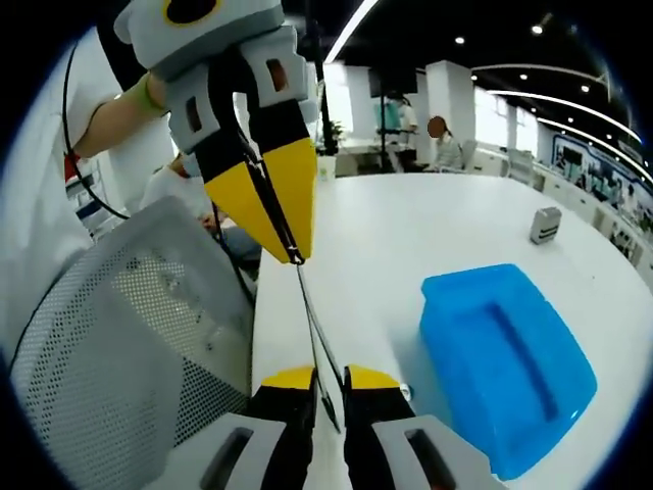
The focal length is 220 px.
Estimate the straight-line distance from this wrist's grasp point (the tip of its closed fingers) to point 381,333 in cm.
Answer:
7.6

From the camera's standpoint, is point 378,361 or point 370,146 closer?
point 378,361

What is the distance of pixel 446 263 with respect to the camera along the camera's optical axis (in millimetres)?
261

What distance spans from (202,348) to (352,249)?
0.232m

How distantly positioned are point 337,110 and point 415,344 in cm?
443.4

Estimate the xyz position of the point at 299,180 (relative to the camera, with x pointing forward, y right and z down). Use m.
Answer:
(0.074, -0.011, -0.030)

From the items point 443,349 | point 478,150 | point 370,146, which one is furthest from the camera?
point 478,150

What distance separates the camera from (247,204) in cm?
7.6

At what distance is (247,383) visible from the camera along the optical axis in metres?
0.168

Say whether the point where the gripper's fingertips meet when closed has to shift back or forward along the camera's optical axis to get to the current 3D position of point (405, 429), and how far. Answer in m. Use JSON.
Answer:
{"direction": "back", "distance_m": 0.079}

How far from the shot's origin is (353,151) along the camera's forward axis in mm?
1752

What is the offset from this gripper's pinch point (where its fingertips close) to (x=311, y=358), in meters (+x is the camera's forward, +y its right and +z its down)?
(0.047, -0.019, 0.022)

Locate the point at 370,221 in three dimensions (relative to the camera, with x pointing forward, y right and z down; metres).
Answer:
(0.385, 0.076, -0.075)

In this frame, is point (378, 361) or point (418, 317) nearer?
point (378, 361)

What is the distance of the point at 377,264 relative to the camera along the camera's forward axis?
0.274m

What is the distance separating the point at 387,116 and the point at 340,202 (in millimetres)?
1470

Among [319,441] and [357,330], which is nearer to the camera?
[319,441]

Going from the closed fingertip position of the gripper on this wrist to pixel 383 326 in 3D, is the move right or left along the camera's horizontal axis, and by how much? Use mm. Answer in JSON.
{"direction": "right", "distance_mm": 47}

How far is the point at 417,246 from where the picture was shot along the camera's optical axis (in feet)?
0.989

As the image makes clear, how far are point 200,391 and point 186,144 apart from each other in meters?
0.169

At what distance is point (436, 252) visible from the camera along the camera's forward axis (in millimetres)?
284

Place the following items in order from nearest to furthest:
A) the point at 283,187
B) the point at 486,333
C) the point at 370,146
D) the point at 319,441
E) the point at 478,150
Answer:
1. the point at 283,187
2. the point at 319,441
3. the point at 486,333
4. the point at 370,146
5. the point at 478,150

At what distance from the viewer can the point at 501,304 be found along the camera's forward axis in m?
0.172

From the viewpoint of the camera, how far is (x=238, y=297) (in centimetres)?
23.1

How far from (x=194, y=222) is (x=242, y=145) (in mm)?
177

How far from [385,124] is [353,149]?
1.252 feet

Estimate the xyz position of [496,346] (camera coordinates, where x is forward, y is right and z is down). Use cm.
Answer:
(14.5, 15.7, 7.9)
